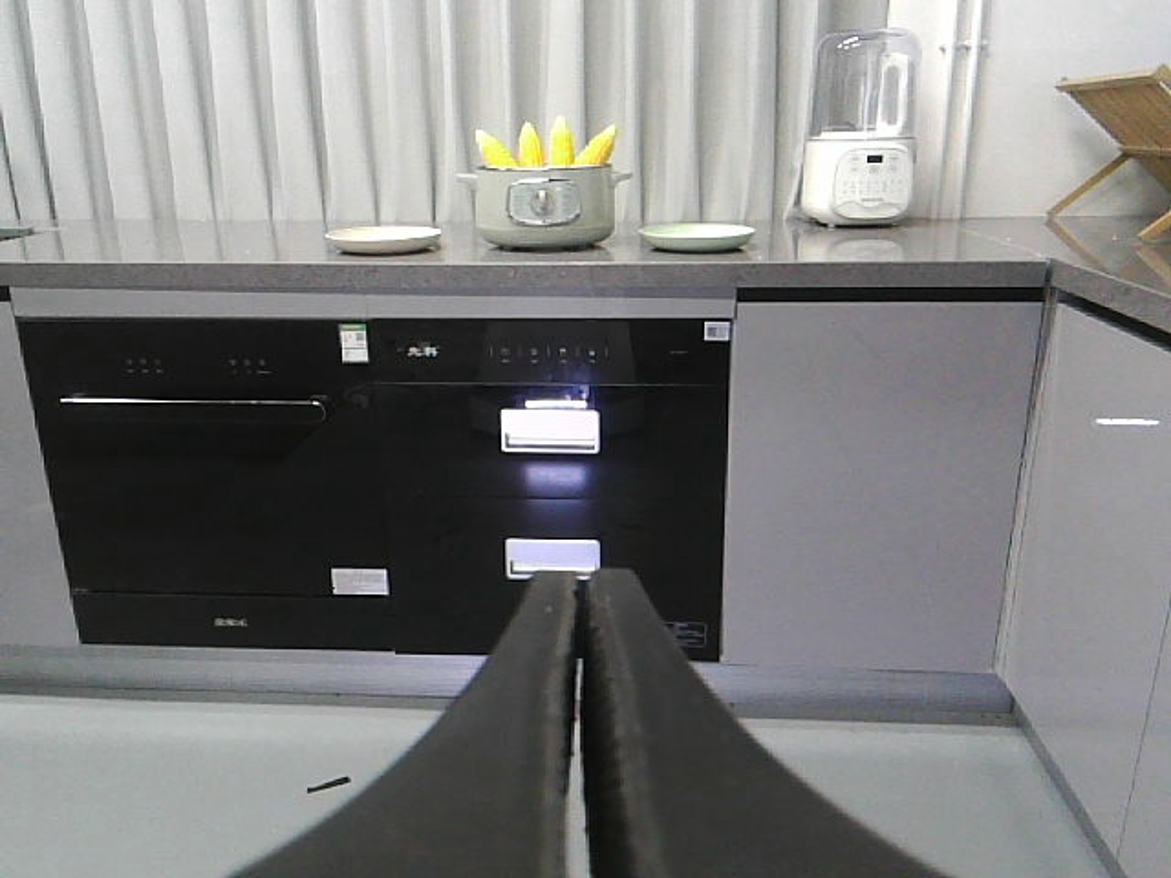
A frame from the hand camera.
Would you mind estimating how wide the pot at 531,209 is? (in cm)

approx. 12.6 cm

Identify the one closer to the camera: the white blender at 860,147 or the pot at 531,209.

the pot

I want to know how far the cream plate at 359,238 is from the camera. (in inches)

approx. 61.2 in

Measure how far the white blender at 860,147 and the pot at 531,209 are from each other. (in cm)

approx. 67.7 cm

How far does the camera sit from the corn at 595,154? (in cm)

approx. 157.6 cm

